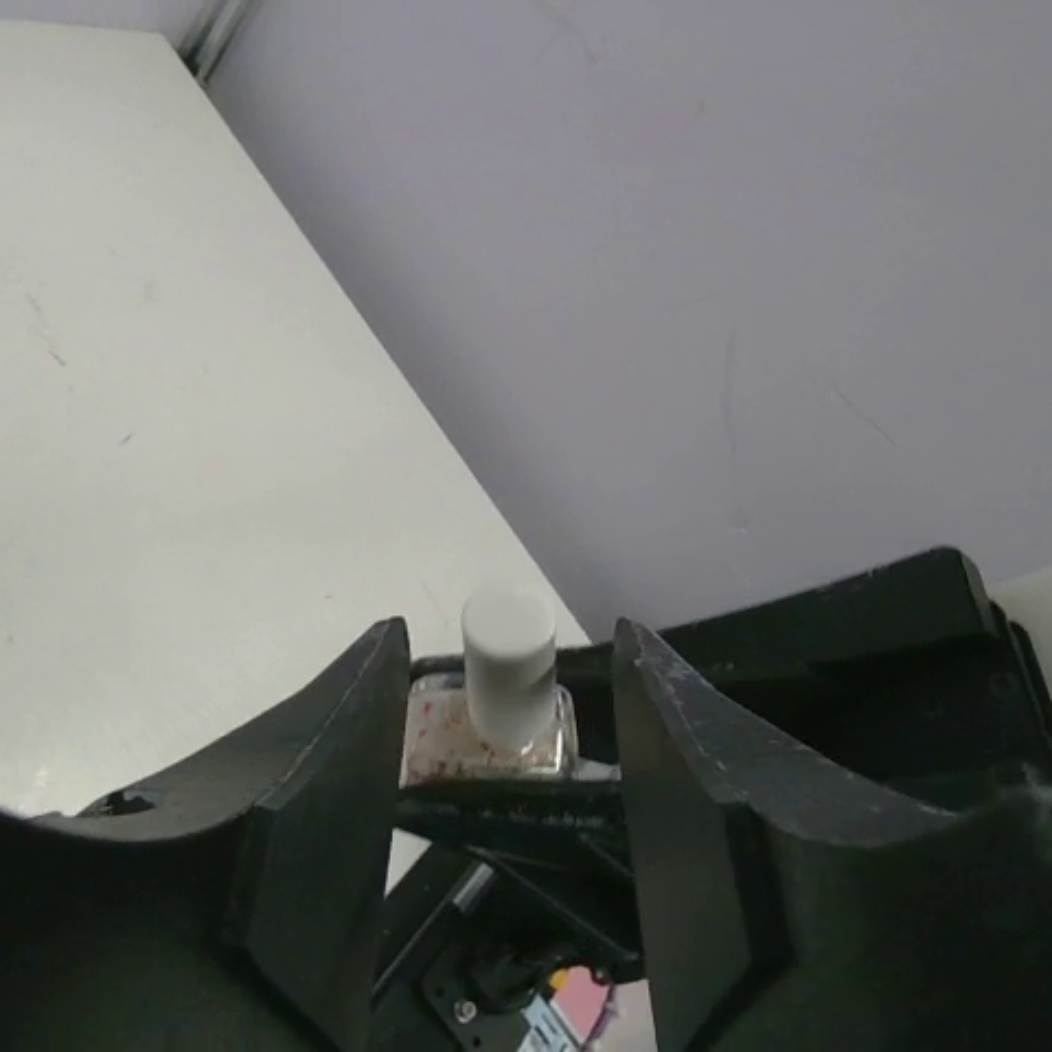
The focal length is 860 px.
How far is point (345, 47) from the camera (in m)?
0.747
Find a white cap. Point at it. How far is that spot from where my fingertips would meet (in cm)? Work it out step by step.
Where the fingertips would meet: pixel (510, 638), depth ≈ 14.9 cm
White cap: pixel (507, 623), depth ≈ 14.2 cm
Ahead = object depth - fingertip depth = 14.2 - 14.9 = -0.7 cm
Right of the fingertips ≈ 0.0 cm
Down from the fingertips ≈ -0.3 cm
Straight-line distance = √(ahead² + right² + down²) = √((-0.7)² + 0.0² + (-0.3)²) = 0.8 cm
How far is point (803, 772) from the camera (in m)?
0.083
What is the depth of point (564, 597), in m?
0.869
